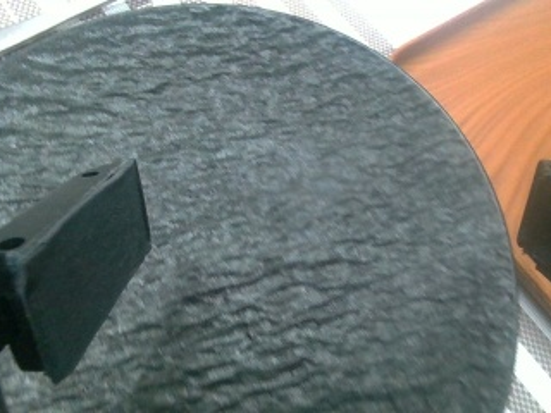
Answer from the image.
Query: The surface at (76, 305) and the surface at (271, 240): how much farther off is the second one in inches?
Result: approx. 2.8 in
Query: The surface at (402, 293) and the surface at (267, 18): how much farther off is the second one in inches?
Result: approx. 1.3 in
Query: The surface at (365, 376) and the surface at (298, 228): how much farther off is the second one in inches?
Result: approx. 0.8 in
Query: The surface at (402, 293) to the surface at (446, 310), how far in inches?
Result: approx. 0.6 in
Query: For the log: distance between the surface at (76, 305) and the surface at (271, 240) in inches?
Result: approx. 3.1 in
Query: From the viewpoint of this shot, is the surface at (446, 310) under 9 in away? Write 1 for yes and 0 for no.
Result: 1
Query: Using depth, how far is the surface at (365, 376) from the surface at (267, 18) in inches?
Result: approx. 5.8 in
